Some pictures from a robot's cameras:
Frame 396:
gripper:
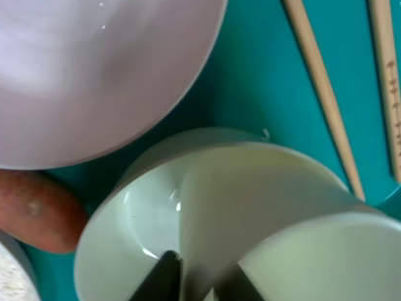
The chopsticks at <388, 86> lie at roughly 15 centimeters from the camera.
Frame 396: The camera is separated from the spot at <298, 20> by 13 centimeters.
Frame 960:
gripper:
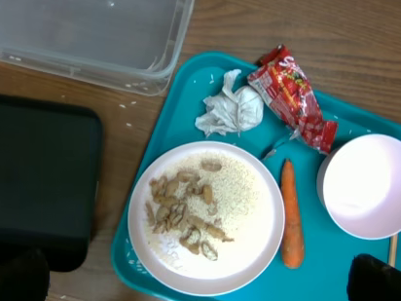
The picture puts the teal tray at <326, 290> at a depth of 41 centimeters.
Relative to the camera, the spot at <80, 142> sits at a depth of 38 centimeters.
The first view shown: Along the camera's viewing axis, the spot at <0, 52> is 12 centimeters out.
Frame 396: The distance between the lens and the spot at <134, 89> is 11 centimeters.
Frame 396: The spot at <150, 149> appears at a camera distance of 15 centimeters.
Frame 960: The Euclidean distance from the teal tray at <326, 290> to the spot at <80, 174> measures 35 centimeters.
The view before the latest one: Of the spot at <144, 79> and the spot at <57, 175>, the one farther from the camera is the spot at <57, 175>.
